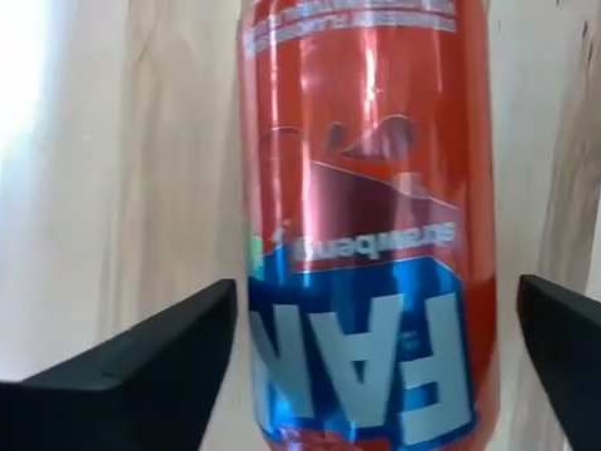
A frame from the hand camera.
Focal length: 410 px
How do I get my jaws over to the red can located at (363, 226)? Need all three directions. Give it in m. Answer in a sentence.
It needs 0.005 m to the left, 0.030 m up and 0.024 m back.

